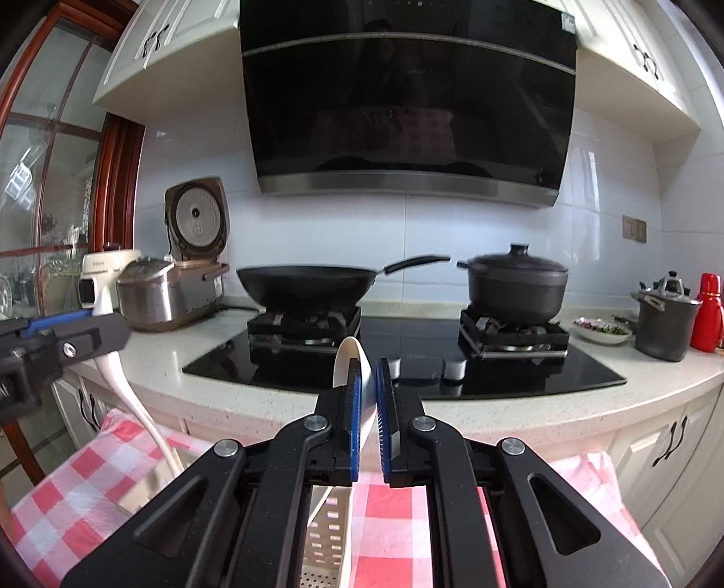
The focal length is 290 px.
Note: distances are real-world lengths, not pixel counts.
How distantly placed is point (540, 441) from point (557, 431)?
0.03m

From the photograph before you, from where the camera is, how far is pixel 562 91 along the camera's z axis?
481 millimetres

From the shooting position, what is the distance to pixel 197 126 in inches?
34.22

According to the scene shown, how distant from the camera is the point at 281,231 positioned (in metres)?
0.91

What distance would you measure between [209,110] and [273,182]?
0.54 meters

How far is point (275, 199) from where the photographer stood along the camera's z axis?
2.923 ft

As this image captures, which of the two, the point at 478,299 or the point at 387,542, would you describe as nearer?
the point at 387,542

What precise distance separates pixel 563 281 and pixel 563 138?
46.1cm

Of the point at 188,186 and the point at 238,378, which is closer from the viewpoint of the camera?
the point at 238,378

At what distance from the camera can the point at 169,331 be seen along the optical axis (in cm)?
63.1

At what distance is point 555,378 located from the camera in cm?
40.6

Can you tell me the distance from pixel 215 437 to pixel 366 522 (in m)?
0.26

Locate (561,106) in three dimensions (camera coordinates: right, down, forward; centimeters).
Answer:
(54.6, -52.1, 51.2)

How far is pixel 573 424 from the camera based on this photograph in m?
0.28

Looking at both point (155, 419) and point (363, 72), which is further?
point (363, 72)

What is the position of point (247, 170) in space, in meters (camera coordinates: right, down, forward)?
(-0.404, -0.434, 0.884)

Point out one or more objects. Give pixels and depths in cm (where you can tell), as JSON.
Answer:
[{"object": "basket", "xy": [324, 528], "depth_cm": 15.6}, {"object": "cream spoon", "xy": [347, 356]}]

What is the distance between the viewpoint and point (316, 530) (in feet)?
0.52
